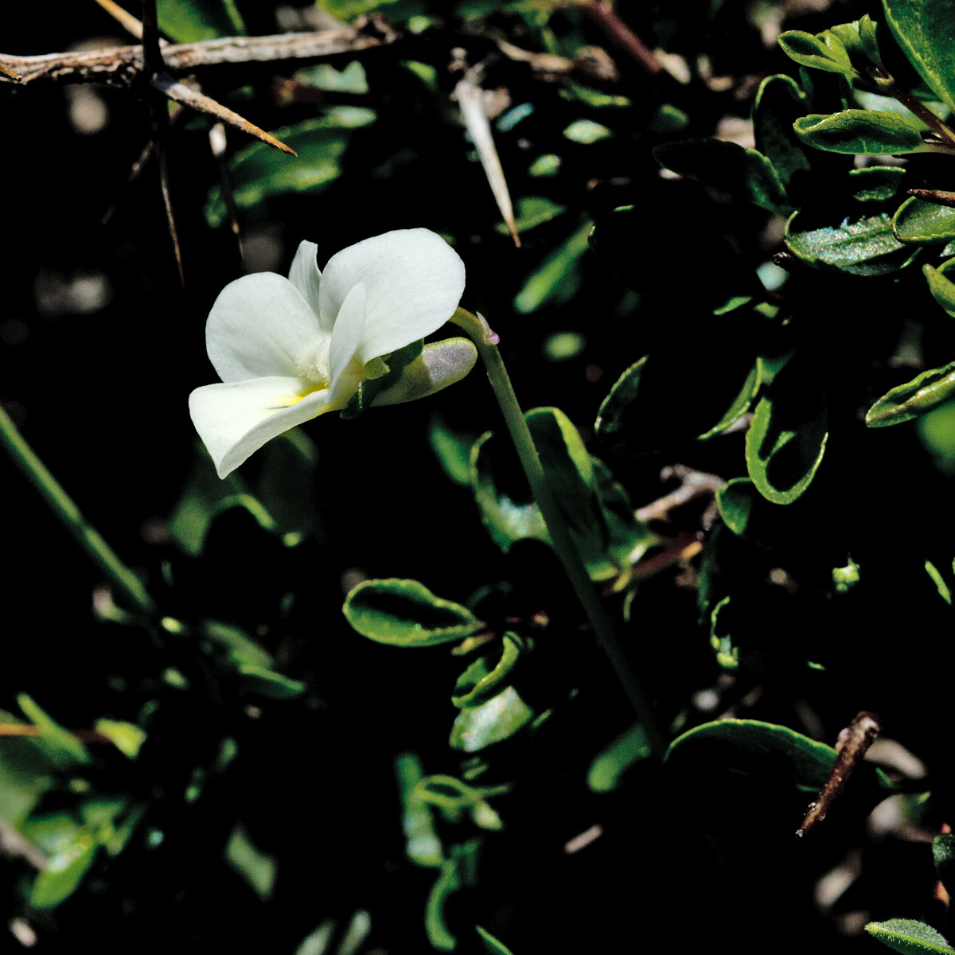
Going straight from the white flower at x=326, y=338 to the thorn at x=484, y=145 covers 26 millimetres.
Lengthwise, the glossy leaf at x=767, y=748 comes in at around 18 millimetres.
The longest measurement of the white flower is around 24 millimetres.
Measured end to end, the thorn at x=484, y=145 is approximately 17 millimetres.
